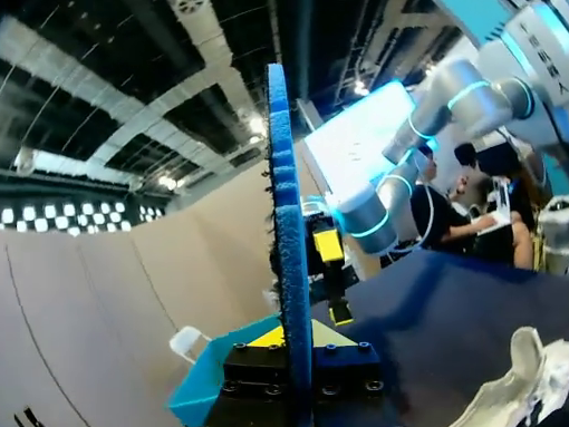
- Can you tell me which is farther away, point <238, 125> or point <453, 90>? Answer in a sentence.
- Of point <238, 125> and point <453, 90>, the more distant from the viewpoint is point <238, 125>.
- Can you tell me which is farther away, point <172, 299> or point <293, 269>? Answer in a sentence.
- Of point <172, 299> and point <293, 269>, the more distant from the viewpoint is point <172, 299>.
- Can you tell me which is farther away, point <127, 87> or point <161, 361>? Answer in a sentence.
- Of point <127, 87> and point <161, 361>, the more distant from the viewpoint is point <127, 87>.
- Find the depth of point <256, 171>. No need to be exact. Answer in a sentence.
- From the lens, point <256, 171> is about 2.5 metres away.
